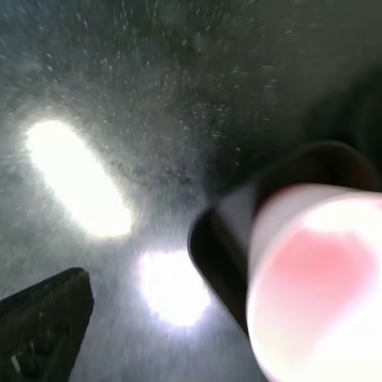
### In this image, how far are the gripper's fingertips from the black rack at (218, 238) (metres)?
0.094 m

